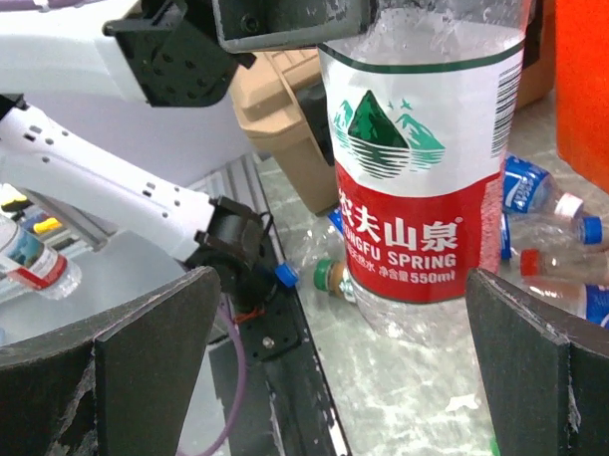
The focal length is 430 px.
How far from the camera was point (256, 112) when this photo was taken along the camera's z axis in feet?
1.618

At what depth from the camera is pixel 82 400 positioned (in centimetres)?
8.3

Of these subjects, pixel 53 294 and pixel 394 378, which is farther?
pixel 53 294

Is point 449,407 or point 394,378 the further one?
point 394,378

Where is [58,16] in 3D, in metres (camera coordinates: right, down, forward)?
(-0.157, -0.136, 0.296)

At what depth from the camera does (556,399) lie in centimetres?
7.7

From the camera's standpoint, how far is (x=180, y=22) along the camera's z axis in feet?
0.836

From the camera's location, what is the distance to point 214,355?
1.809 feet

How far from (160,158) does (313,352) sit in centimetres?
44.8

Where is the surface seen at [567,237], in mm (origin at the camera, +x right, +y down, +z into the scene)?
(280, 10, 428)

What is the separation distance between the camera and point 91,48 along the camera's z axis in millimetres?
291

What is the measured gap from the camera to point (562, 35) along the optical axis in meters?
0.410

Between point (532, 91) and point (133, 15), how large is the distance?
527 millimetres

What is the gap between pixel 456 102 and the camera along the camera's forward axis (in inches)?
4.37

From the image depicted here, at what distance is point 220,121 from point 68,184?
1.178 ft

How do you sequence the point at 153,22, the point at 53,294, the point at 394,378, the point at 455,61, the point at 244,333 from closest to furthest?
the point at 455,61 < the point at 153,22 < the point at 394,378 < the point at 244,333 < the point at 53,294

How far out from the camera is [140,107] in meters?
0.695

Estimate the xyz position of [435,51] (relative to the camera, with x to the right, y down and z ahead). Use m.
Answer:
(0.033, -0.045, 0.105)

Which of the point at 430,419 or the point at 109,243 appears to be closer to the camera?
the point at 430,419

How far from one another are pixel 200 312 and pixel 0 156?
348 millimetres

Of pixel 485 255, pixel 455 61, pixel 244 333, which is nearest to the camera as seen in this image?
pixel 455 61

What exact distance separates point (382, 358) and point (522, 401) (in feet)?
1.277

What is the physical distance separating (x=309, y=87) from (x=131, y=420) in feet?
1.411
